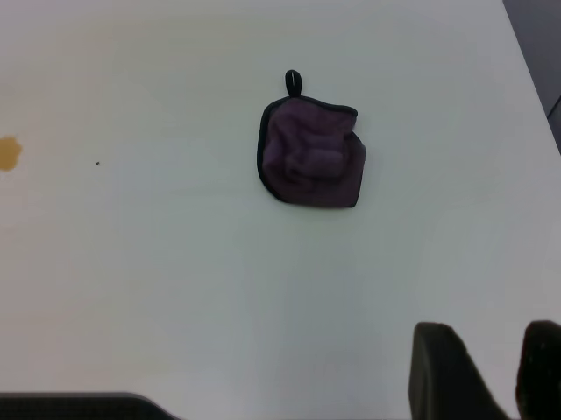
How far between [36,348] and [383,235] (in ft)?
1.121

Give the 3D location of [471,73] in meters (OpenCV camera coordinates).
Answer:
(0.243, -0.177, 0.670)

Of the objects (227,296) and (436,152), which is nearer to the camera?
(227,296)

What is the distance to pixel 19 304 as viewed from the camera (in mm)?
495

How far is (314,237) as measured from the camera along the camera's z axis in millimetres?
540

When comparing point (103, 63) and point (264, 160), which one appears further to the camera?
point (103, 63)

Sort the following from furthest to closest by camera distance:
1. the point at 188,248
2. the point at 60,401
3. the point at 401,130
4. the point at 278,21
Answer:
the point at 278,21, the point at 401,130, the point at 188,248, the point at 60,401

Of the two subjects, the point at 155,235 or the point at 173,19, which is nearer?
the point at 155,235

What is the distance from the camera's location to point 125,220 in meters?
0.544

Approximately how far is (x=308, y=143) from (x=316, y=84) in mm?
116

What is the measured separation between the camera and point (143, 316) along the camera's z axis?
1.612 ft

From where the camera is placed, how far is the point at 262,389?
460 mm

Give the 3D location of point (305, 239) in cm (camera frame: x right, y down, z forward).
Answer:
(3.0, 2.5, 53.8)

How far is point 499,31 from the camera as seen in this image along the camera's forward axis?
71.3cm

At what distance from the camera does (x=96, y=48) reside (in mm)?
672

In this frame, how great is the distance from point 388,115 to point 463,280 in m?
0.218

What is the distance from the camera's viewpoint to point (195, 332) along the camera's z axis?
19.09 inches

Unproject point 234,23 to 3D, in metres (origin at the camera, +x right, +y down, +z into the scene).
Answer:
(-0.054, -0.253, 0.706)

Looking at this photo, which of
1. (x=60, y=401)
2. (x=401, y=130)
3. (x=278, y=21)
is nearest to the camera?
(x=60, y=401)

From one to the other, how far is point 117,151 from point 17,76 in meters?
0.174

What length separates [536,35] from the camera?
3.267ft

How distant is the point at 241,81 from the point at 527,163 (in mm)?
342

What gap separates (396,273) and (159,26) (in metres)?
0.441
